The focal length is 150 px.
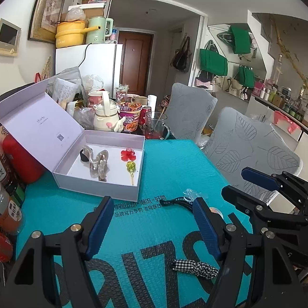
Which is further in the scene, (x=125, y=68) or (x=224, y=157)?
(x=125, y=68)

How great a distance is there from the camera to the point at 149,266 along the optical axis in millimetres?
214

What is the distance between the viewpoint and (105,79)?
947 mm

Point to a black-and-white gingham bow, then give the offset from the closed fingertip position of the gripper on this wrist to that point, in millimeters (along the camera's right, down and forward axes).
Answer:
(196,267), offset (82, 167, 68)

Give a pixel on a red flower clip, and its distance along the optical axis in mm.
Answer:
(128, 153), 453 mm

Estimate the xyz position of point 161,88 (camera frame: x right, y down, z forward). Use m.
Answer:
(0.161, -1.539, 3.156)

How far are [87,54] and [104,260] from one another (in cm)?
113.6

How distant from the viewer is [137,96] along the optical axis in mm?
912

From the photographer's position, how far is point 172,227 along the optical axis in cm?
29.4

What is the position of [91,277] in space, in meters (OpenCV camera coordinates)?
(-0.114, 0.223, 0.174)

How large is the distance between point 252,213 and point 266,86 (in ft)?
6.03

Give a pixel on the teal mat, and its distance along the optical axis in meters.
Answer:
[157,166], 0.460 meters

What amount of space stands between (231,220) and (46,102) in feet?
2.16

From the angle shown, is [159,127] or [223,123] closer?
[159,127]

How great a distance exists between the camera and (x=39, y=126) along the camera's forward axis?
0.31 metres

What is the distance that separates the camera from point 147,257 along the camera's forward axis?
23.0cm

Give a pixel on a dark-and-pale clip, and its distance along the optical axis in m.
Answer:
(85, 154), 0.401 m

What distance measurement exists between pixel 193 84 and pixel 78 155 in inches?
74.00

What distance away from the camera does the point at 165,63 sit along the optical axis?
109.11 inches

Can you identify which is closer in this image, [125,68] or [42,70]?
[42,70]

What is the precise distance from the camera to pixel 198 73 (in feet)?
5.67
